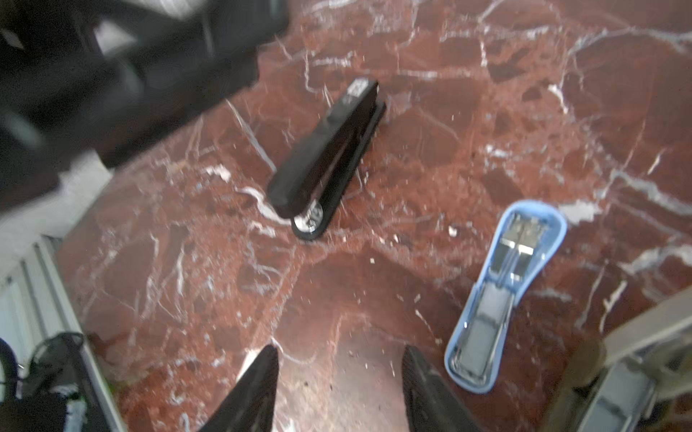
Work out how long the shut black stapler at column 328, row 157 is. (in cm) 14.0 centimeters or so.
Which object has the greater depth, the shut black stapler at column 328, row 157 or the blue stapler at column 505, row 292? The shut black stapler is more distant.
